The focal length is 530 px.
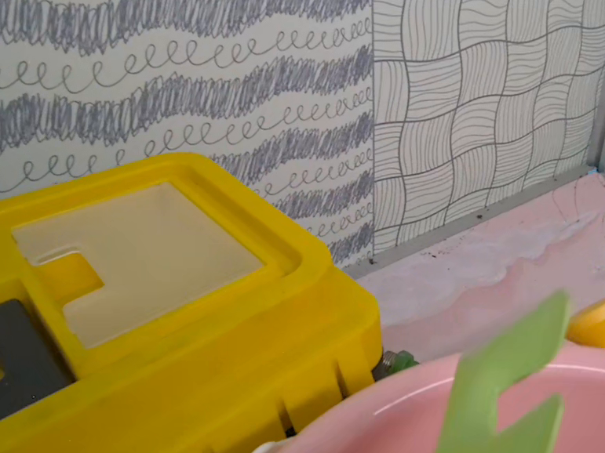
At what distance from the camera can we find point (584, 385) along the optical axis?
16.3 centimetres

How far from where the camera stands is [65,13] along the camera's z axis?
359mm

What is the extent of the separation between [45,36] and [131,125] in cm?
6.7

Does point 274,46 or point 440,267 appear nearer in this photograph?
point 274,46

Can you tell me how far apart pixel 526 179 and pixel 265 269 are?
517 millimetres

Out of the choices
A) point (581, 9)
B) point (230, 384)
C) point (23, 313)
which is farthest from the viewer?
point (581, 9)

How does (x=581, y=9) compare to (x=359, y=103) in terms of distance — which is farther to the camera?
(x=581, y=9)

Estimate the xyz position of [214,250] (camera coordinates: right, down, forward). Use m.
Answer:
(-0.034, 0.010, 0.252)

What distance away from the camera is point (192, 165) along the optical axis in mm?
313

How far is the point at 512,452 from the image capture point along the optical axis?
8.6 cm

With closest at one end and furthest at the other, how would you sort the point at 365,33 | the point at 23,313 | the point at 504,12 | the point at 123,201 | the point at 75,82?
the point at 23,313
the point at 123,201
the point at 75,82
the point at 365,33
the point at 504,12

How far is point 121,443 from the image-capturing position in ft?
0.628

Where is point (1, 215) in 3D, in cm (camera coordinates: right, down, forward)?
(-12.7, -0.5, 28.3)

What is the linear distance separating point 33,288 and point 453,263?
37.4 cm

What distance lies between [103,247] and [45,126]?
153mm

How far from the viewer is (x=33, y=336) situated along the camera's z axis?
21.9 centimetres

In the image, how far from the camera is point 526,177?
644mm

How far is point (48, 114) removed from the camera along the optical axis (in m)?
0.378

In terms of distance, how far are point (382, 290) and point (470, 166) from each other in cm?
18.6

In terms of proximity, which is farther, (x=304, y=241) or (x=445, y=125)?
(x=445, y=125)

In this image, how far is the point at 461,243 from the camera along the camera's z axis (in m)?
0.546

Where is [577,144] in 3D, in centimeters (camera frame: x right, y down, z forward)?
(38.7, -11.0, 67.8)

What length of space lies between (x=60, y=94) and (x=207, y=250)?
182 millimetres
